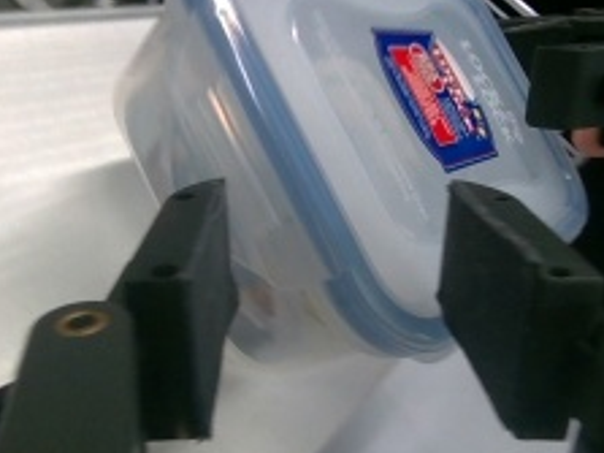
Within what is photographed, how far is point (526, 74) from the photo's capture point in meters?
0.220

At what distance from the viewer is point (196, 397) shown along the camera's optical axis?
85 millimetres

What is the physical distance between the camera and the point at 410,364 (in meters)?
0.464

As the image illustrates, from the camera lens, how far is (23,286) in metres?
0.326

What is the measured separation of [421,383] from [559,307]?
40.4 cm

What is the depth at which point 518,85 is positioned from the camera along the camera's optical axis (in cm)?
21.8

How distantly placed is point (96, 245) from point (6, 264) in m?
0.054

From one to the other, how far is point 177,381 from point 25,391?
0.083ft

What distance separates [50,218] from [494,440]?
364 millimetres

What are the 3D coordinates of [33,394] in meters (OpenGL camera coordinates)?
(-0.029, -0.018, -0.062)

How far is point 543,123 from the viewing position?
0.173m

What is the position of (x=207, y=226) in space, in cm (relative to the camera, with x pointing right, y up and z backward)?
(-1.6, 0.0, -9.8)

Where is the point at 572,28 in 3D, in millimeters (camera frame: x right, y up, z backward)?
(97, 71, -213)

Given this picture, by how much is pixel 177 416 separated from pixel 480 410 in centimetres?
43.1

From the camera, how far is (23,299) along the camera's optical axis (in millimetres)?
321

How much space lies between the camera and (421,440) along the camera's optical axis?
41.8 centimetres

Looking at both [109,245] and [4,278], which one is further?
[109,245]

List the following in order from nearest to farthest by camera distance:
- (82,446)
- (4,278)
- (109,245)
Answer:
(82,446)
(4,278)
(109,245)

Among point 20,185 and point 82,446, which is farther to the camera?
point 20,185

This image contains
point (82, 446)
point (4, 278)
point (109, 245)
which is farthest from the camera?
point (109, 245)

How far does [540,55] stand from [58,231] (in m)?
0.294

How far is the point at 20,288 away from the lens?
324mm
